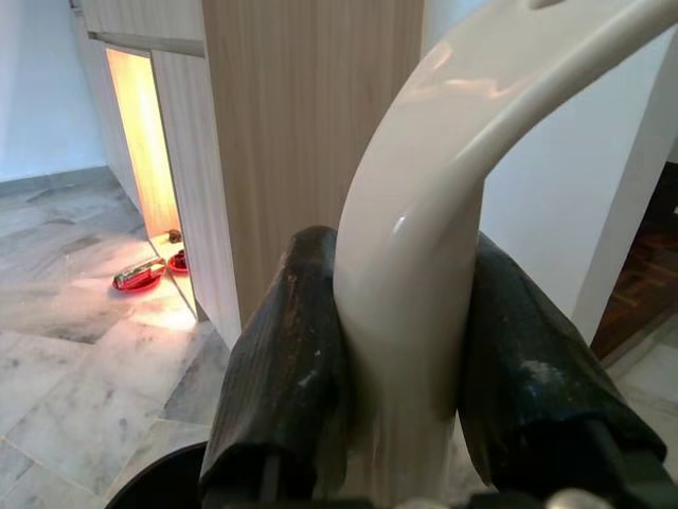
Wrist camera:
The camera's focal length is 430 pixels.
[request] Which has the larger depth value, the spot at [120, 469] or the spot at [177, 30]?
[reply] The spot at [120, 469]
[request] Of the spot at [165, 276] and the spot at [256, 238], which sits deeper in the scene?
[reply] The spot at [165, 276]
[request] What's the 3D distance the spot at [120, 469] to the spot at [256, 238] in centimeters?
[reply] 53.8 cm
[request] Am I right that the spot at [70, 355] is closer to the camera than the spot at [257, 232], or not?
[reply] No
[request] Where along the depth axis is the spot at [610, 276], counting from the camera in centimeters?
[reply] 74.1 cm
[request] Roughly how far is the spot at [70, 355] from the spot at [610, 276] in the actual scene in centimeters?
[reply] 126.2 cm
